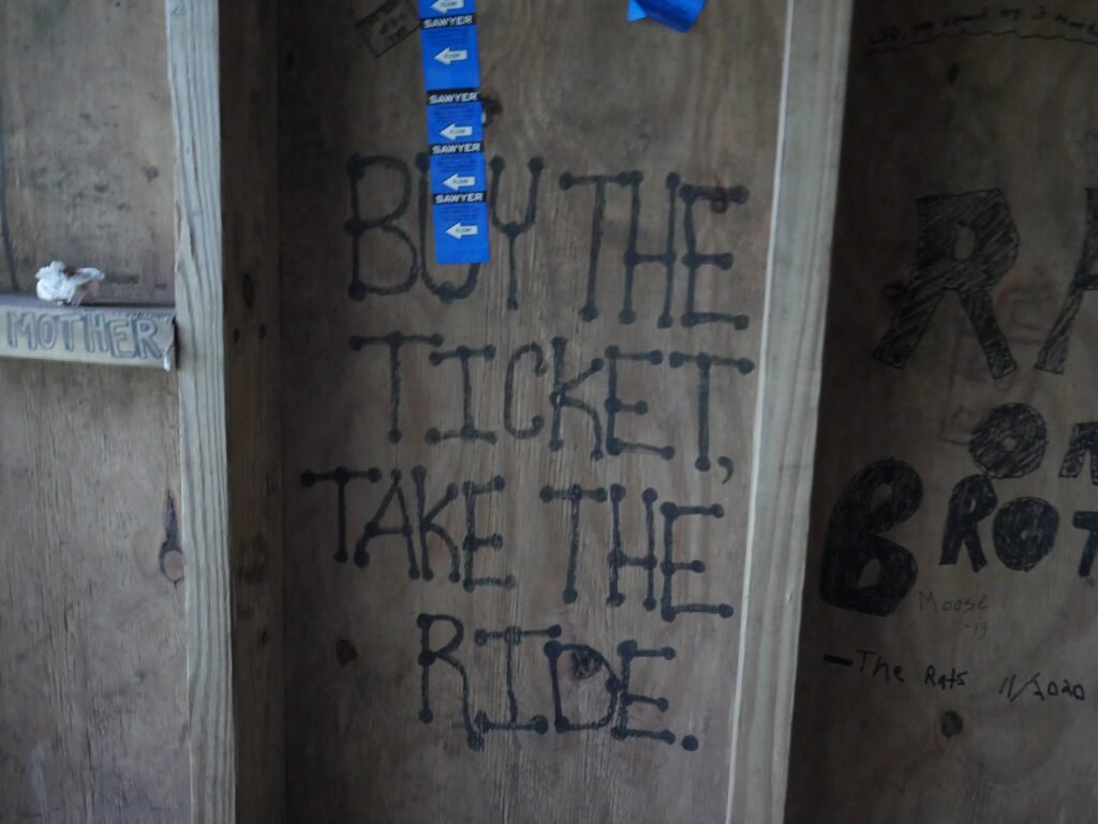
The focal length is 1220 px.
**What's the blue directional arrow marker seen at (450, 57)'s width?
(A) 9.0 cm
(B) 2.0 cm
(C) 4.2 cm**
(C) 4.2 cm

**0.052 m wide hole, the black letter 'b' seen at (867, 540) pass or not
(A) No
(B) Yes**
(A) No

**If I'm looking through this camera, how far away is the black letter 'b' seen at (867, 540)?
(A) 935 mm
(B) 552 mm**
(A) 935 mm

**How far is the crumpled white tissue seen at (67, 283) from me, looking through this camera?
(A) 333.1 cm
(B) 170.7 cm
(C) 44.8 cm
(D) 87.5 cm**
(D) 87.5 cm

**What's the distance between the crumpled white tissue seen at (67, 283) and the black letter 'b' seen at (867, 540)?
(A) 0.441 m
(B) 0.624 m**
(B) 0.624 m

